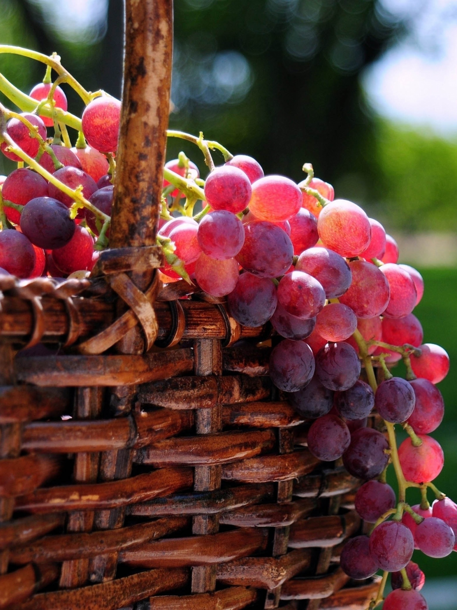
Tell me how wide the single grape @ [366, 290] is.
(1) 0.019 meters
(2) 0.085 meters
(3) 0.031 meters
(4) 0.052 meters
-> (1) 0.019 meters
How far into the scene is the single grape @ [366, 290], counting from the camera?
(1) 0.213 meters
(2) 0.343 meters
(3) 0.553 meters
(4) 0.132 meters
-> (2) 0.343 meters
